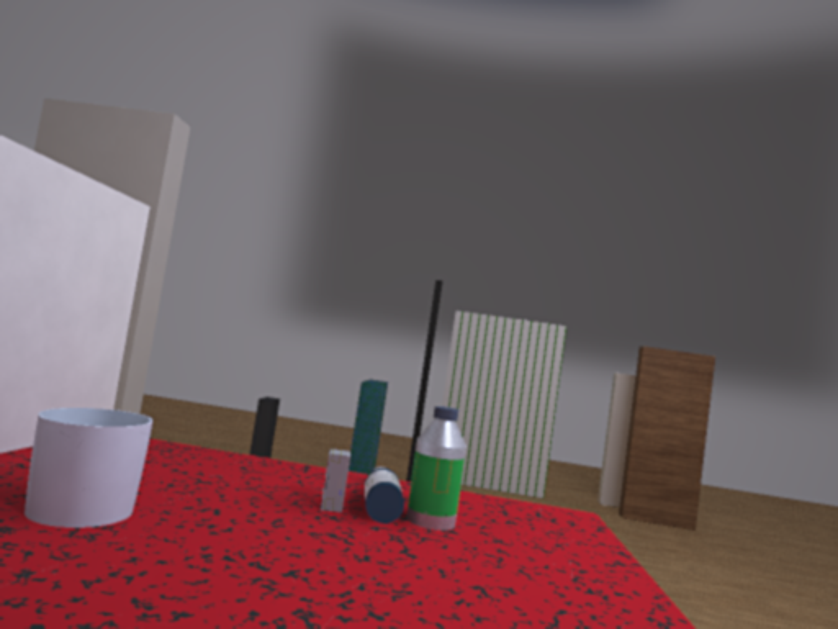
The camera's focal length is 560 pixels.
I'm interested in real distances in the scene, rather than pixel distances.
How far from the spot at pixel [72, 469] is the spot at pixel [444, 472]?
approx. 0.372 metres
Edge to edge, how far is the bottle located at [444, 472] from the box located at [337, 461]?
approx. 0.077 metres
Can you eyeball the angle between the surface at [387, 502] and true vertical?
approx. 0 deg
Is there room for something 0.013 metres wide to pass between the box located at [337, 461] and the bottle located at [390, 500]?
yep
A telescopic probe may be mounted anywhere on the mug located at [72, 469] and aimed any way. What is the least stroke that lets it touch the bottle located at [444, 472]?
approx. 0.292 metres
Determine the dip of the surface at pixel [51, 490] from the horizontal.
approx. 87 deg
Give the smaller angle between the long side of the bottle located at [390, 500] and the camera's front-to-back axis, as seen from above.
approx. 6 deg
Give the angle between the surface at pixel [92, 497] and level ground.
approx. 87 deg
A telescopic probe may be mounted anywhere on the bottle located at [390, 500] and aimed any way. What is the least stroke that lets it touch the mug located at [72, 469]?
approx. 0.237 metres
